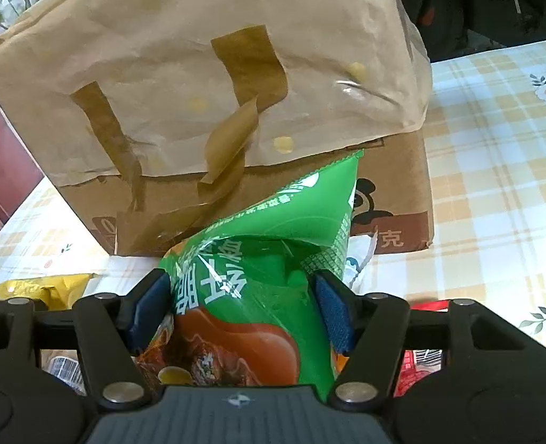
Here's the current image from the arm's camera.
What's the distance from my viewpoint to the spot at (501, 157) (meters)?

0.269m

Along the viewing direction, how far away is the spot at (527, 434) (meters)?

0.044m

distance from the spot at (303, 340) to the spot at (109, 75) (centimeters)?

17.6cm

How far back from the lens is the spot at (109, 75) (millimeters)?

199mm

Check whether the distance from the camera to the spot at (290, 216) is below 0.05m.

no

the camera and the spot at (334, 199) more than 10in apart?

no

